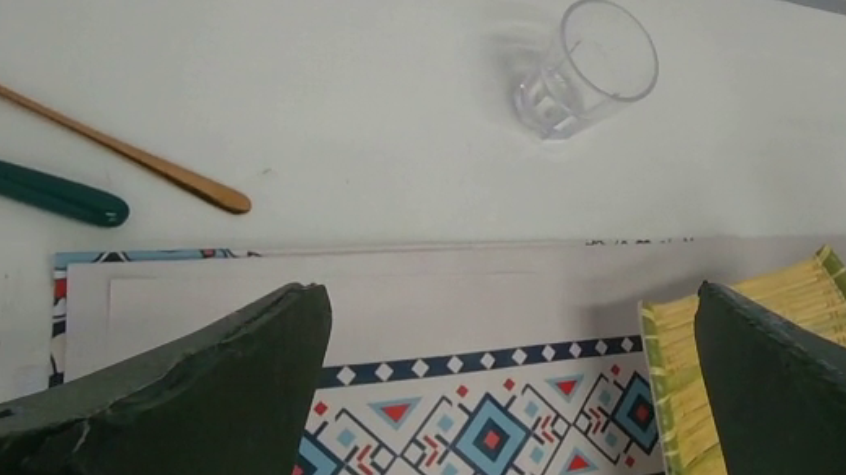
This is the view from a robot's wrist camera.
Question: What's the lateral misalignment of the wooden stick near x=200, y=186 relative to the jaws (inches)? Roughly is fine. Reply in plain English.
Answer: The TCP must translate sideways to align with the wooden stick near x=200, y=186, by 6 inches left.

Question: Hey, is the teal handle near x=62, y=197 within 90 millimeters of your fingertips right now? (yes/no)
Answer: no

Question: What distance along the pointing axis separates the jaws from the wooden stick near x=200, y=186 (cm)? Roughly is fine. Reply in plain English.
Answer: The approach-axis offset between the TCP and the wooden stick near x=200, y=186 is 12 centimeters.

